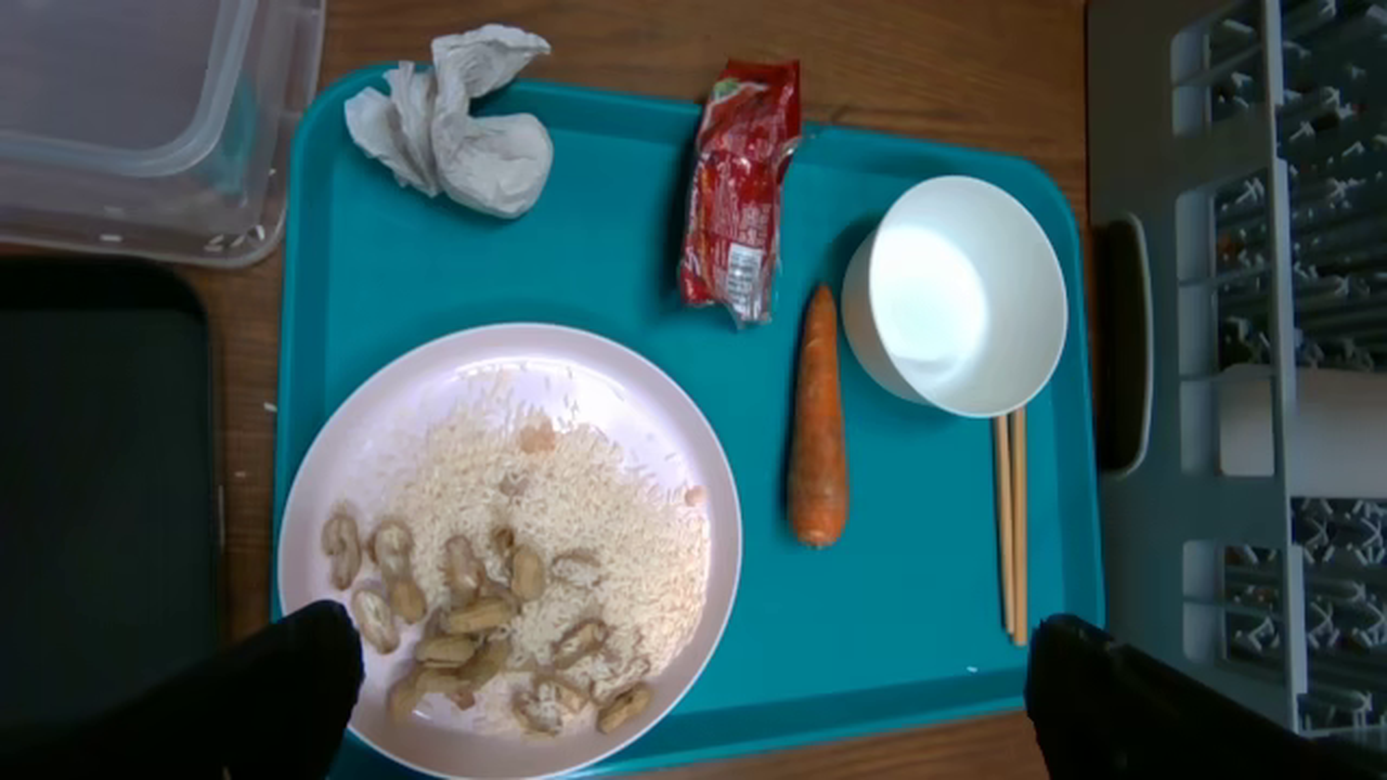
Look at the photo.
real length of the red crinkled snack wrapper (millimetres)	116
